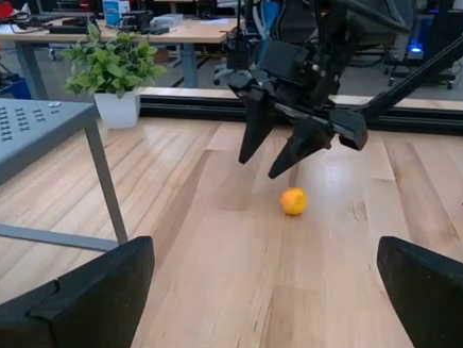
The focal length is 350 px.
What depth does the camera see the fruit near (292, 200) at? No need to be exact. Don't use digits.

thirty-nine centimetres

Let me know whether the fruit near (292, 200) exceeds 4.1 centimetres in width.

no

